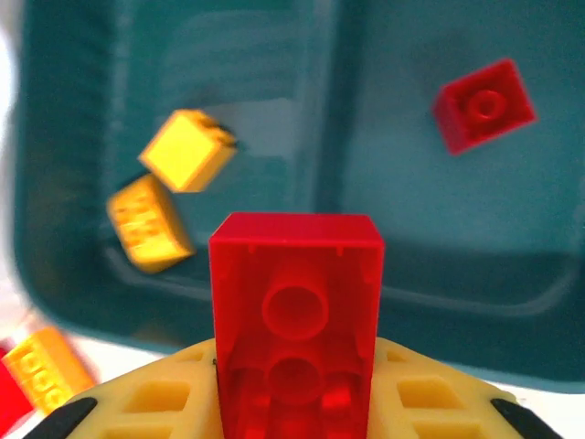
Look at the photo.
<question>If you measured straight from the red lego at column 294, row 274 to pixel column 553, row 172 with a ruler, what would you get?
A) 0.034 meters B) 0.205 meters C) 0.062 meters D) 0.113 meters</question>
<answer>B)</answer>
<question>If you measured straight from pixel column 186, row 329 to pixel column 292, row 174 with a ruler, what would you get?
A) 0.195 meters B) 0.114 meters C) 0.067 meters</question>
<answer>B)</answer>
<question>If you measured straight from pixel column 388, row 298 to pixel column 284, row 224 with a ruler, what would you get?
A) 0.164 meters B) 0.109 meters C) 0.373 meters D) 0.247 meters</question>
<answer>A)</answer>
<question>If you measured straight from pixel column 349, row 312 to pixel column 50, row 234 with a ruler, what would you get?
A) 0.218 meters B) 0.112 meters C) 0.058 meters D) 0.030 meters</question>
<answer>A)</answer>
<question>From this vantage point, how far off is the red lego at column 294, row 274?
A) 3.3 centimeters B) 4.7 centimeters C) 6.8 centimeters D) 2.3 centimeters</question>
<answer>C)</answer>
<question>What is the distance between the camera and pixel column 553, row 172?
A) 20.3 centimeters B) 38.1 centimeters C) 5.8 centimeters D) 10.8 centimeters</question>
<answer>A)</answer>
